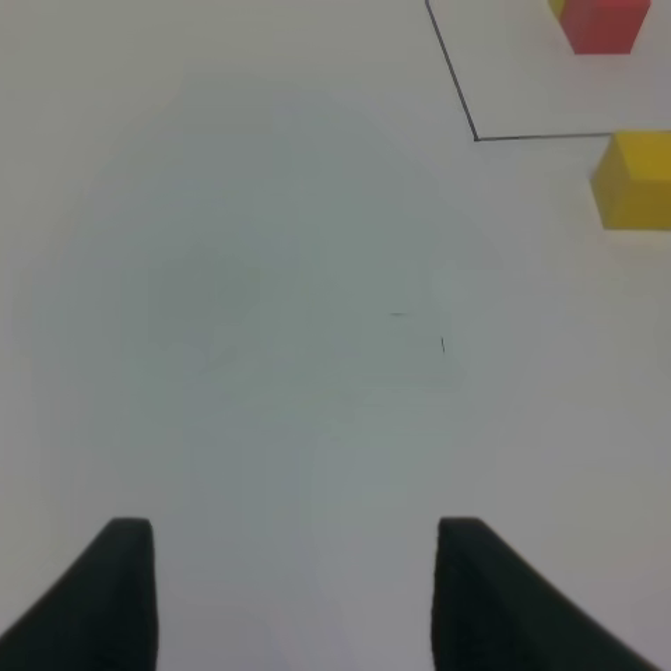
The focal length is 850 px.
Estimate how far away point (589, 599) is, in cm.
28.6
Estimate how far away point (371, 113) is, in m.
0.46
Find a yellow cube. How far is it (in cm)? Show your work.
Location: (646, 181)
Edge pixels: (645, 132), (645, 228)
Size in pixels = 228 - 132 = 96 px
Actual size ~ 4.6 cm
Depth = focal length * actual size / size in pixels = 850 * 4.6 / 96 = 40.7 cm
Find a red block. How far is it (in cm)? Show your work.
Location: (600, 27)
Edge pixels: (562, 27), (639, 27)
Size in pixels = 639 - 562 = 77 px
Actual size ~ 4.4 cm
Depth = focal length * actual size / size in pixels = 850 * 4.4 / 77 = 48.6 cm
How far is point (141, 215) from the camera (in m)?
0.41
